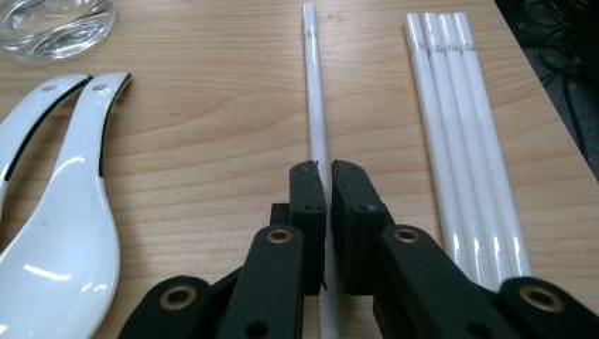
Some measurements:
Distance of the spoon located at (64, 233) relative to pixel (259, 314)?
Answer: 3.4in
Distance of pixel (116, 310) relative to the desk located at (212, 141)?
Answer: 2.8in
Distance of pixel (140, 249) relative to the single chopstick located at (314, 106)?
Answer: 3.5in
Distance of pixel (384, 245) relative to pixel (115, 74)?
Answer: 5.8in
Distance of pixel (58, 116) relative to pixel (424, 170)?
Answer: 6.5in
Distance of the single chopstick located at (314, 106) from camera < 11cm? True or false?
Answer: False
